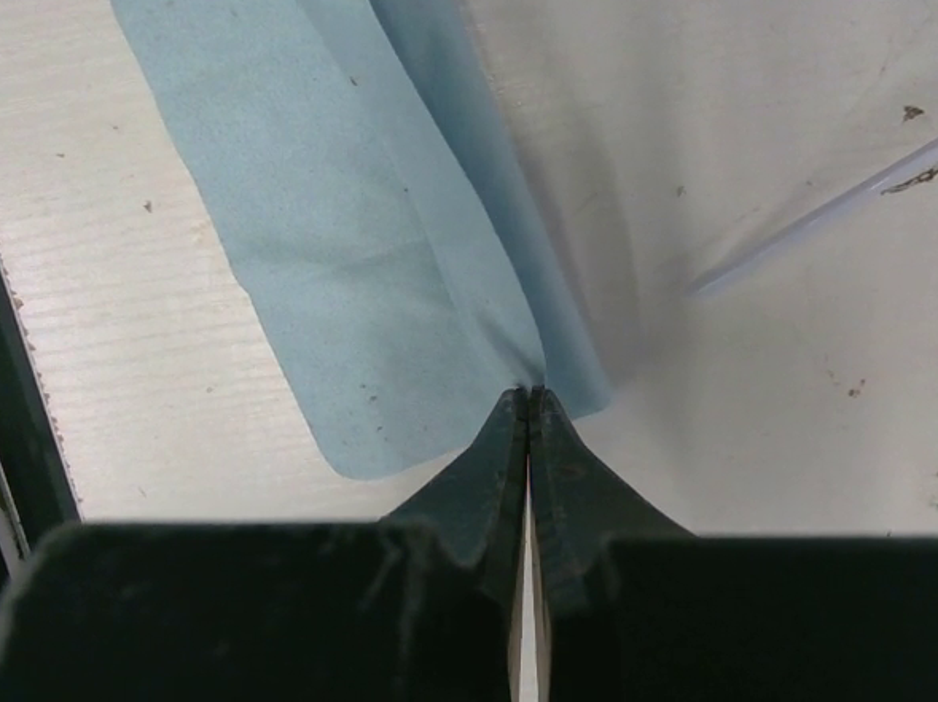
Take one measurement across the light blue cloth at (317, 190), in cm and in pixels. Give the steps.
True span ~ 6.1 cm
Endpoints: (222, 238), (439, 130)
Span in pixels = sqrt((439 - 222)**2 + (238 - 130)**2) = 242 px
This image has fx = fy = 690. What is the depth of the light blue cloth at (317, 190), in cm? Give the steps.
Depth = focal length * true span / span in pixels = 690 * 6.1 / 242 = 17.4 cm
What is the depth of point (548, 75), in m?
0.165
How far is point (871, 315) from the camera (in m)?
0.179
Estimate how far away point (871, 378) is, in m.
0.182
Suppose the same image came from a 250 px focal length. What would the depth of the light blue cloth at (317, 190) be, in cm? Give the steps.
Depth = focal length * true span / span in pixels = 250 * 6.1 / 242 = 6.3 cm
